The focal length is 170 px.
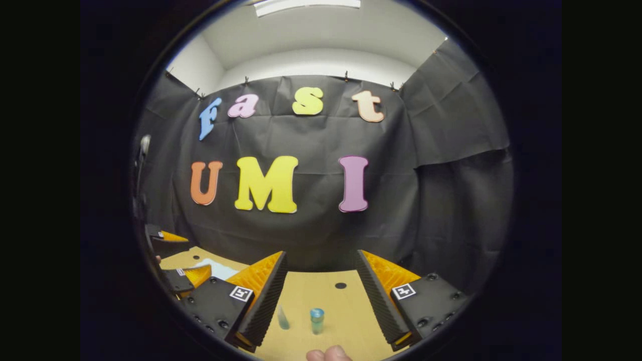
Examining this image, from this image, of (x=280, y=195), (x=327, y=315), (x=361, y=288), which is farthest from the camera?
(x=280, y=195)

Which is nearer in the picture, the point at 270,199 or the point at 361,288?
the point at 361,288

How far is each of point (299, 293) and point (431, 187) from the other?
3.273ft

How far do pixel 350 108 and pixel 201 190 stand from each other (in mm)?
1094

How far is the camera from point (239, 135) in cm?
84.1

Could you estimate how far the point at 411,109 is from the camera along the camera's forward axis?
0.894 meters

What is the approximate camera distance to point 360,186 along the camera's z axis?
2.754 feet

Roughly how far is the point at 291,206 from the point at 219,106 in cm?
98.3

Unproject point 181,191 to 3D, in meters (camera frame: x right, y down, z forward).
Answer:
(-0.994, -0.034, 0.889)

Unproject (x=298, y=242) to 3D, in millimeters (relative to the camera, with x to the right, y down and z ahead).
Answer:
(-99, 277, 832)

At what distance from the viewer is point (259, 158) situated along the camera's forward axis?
2.753ft

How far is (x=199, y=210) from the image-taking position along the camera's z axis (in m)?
0.881

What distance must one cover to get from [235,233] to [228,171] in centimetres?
41.4

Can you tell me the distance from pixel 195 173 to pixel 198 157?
0.131 metres

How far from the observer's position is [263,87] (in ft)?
2.724

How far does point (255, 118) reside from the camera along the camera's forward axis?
0.835 metres

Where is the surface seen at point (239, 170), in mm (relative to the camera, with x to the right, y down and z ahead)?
(-439, -162, 850)

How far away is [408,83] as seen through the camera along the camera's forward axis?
83.6 cm

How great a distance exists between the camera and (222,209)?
851mm

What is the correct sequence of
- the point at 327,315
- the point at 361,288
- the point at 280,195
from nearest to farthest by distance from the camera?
the point at 327,315, the point at 361,288, the point at 280,195

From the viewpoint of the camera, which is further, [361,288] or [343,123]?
[343,123]

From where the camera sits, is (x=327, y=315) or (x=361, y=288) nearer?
(x=327, y=315)

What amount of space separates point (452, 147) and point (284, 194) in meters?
0.990
